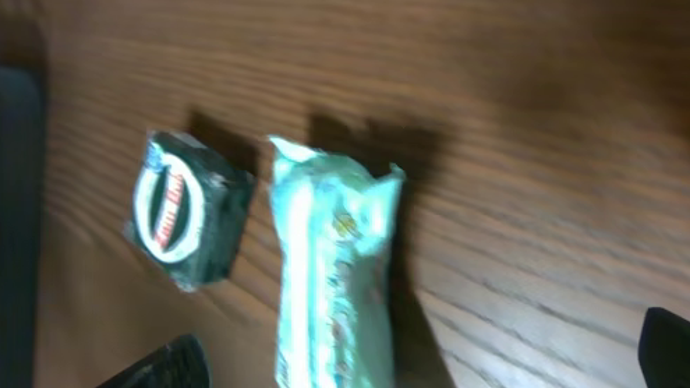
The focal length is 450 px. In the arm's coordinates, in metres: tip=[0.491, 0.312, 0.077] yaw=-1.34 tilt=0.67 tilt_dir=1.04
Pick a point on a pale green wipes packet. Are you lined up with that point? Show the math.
Pale green wipes packet: pixel (335, 204)
Where the gripper would land if it went straight down: (520, 294)
Error right in the picture ~ -0.051 m
Error up in the picture ~ 0.032 m
Picture right, in the arm's axes = (cos(yaw), sin(yaw)) = (cos(-1.34), sin(-1.34)) = (0.229, -0.973)
Picture up, in the arm's axes = (-sin(yaw), cos(yaw)) = (0.973, 0.229)
Move = error right * picture right + error up * picture up = -0.051 * (0.229, -0.973) + 0.032 * (0.973, 0.229) = (0.019, 0.057) m
Goal = tip + move = (0.491, 0.312) + (0.019, 0.057) = (0.510, 0.369) m
Length of the move = sqrt(0.019**2 + 0.057**2) = 0.060 m
Lined up (within 0.02 m)? 0.060 >= 0.02, so no
